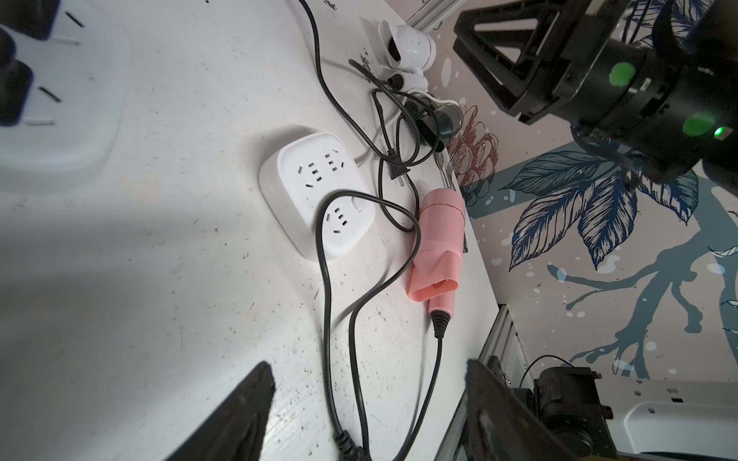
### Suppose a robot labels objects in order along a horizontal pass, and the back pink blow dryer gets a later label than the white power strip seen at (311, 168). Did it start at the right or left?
left

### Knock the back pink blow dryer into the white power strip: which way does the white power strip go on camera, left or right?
left

